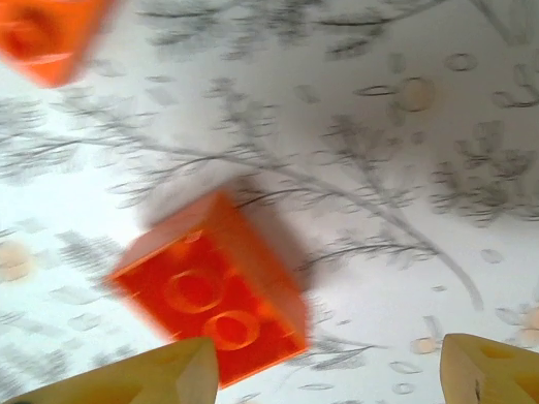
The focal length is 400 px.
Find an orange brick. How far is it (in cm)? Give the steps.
Position in the image: (213, 287)
Edge pixels: (158, 226), (273, 365)
Size in pixels = √((273 − 158)² + (365 − 226)²) = 180 px
Physical size ≈ 5.1 cm
Depth = focal length × physical size / size in pixels = 400 × 5.1 / 180 = 11.3 cm
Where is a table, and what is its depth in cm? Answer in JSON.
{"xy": [455, 107], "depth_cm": 10.7}
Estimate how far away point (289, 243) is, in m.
0.123
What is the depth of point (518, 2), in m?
0.096
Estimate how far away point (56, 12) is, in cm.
8.5
